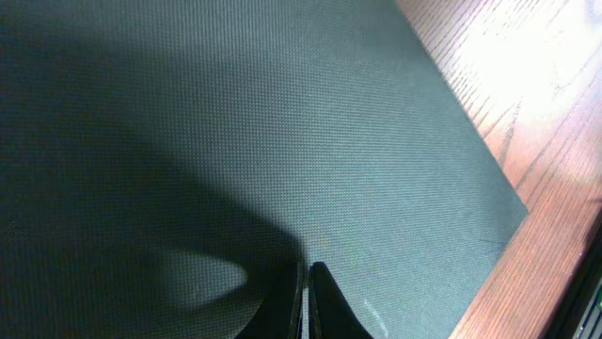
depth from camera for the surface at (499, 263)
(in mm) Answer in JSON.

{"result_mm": 272}

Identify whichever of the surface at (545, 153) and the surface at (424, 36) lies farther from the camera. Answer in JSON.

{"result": "surface at (545, 153)"}

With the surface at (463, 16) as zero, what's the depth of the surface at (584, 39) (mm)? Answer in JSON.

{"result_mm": 72}

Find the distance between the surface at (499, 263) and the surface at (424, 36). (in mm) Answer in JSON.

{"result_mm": 208}

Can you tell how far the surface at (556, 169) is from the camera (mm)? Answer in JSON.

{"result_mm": 301}

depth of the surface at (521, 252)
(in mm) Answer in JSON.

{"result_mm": 285}

